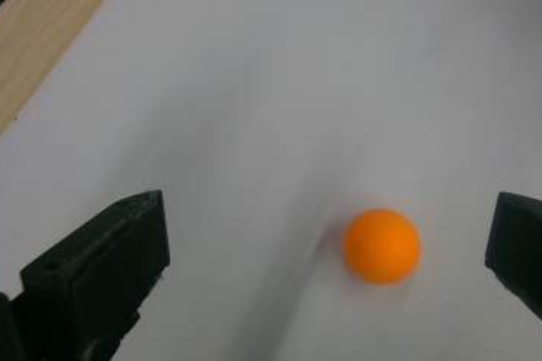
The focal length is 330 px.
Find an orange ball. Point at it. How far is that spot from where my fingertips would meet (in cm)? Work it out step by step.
Where the fingertips would meet: pixel (326, 202), depth ≈ 11.4 cm
Orange ball: pixel (381, 236), depth ≈ 16.4 cm
Ahead = object depth − fingertip depth = 16.4 − 11.4 = 5.0 cm
Right of the fingertips ≈ 3.2 cm
Down from the fingertips ≈ 2.1 cm
Total distance = √(ahead² + right² + down²) = √(5.0² + 3.2² + 2.1²) = 6.3 cm
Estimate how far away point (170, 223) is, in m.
0.204
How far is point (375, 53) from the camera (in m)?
0.242
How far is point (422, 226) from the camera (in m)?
0.205
